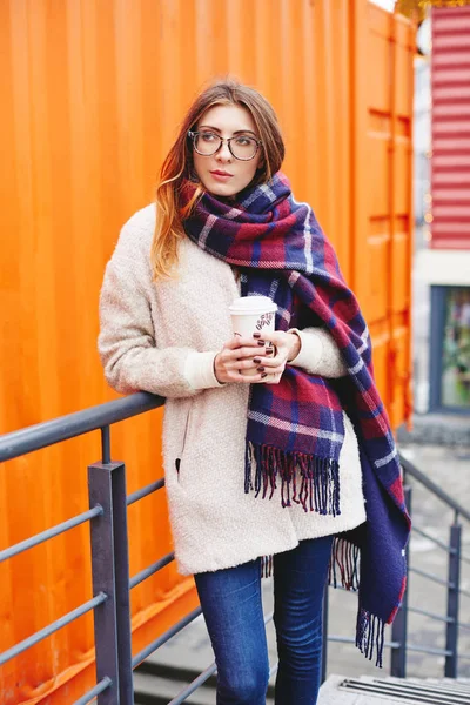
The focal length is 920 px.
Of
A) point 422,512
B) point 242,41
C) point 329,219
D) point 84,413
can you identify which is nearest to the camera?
point 84,413

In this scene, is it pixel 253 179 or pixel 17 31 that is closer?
pixel 253 179

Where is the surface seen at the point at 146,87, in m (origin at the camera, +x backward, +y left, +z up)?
(-3.32, 0.32, 0.96)

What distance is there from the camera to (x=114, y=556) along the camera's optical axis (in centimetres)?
206

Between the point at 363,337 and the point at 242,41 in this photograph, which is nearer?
the point at 363,337

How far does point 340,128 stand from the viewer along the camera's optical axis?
5.14m

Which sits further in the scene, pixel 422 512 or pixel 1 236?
pixel 422 512

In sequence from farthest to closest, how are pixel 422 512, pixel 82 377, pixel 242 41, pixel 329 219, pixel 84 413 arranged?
1. pixel 422 512
2. pixel 329 219
3. pixel 242 41
4. pixel 82 377
5. pixel 84 413

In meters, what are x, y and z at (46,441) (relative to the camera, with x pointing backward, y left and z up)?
(-1.78, 0.37, -0.17)

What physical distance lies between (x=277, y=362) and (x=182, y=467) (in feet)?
1.10

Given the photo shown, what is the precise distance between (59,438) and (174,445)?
0.36 m

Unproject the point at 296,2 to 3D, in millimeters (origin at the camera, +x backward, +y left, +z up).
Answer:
(-4547, -305, 1729)

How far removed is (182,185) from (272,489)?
73cm

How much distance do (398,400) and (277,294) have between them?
4564mm

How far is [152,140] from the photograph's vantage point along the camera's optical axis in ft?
11.1

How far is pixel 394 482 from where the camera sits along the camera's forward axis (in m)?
2.39

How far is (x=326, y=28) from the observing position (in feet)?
16.1

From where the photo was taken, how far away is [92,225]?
3.05 m

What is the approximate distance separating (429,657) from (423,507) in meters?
2.90

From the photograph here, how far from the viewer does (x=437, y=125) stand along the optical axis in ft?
34.7

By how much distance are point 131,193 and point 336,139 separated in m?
2.14

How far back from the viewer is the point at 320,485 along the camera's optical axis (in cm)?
213

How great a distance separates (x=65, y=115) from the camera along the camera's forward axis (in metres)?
2.87
